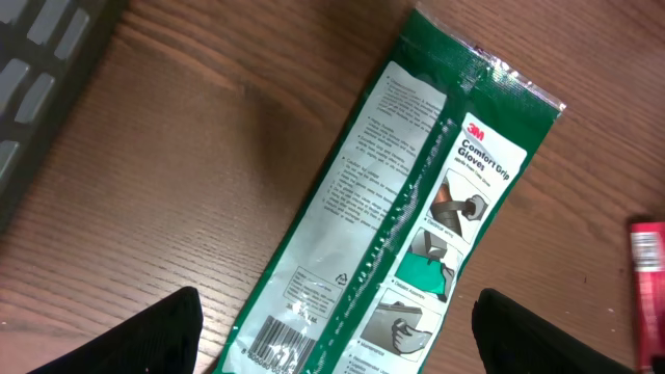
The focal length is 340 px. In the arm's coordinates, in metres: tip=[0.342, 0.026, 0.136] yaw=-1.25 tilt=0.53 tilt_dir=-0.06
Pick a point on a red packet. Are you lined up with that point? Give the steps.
Red packet: pixel (647, 233)
Going straight down, the gripper lands at: (291, 243)
Error right in the image ≈ 0.311 m
Error up in the image ≈ 0.002 m
Image right, in the arm's axes = (cos(yaw), sin(yaw)) = (cos(-1.25), sin(-1.25)) = (0.315, -0.949)
Image up, in the arm's axes = (-sin(yaw), cos(yaw)) = (0.949, 0.315)
Move = error right × image right + error up × image up = 0.311 × (0.315, -0.949) + 0.002 × (0.949, 0.315) = (0.100, -0.295) m
Target = tip + move = (0.342, 0.026) + (0.100, -0.295) = (0.442, -0.269) m
Length of the move = √(0.100² + (-0.295)²) = 0.311 m
Lined up (within 0.02 m)? 0.311 ≥ 0.02, so no
